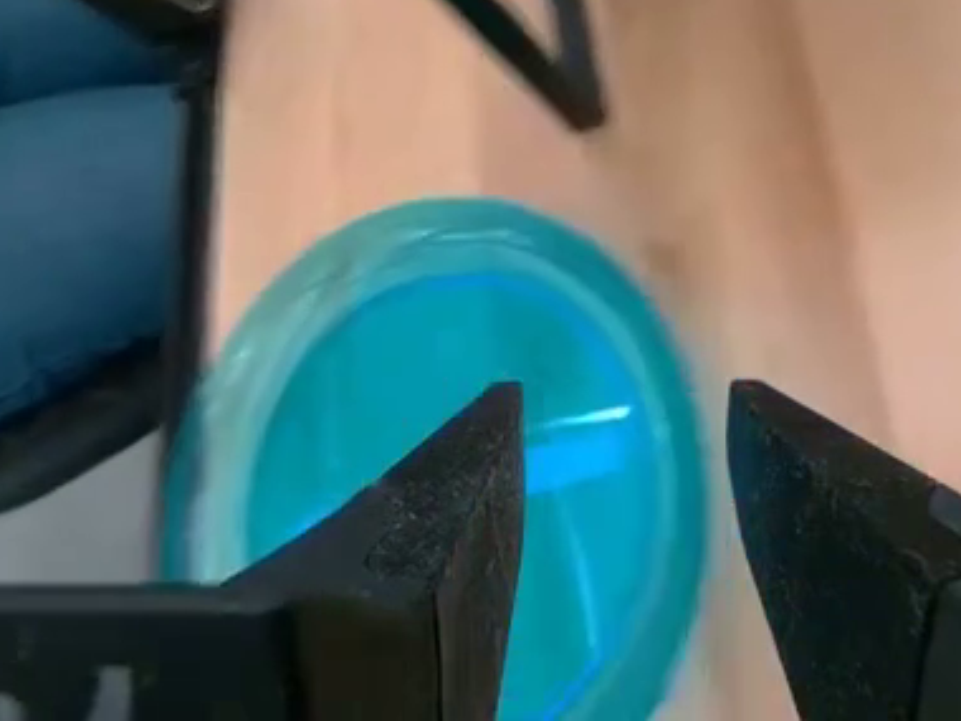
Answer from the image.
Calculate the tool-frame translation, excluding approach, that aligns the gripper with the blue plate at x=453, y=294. 1.6 in left / 1.2 in down
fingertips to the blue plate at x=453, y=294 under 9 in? yes
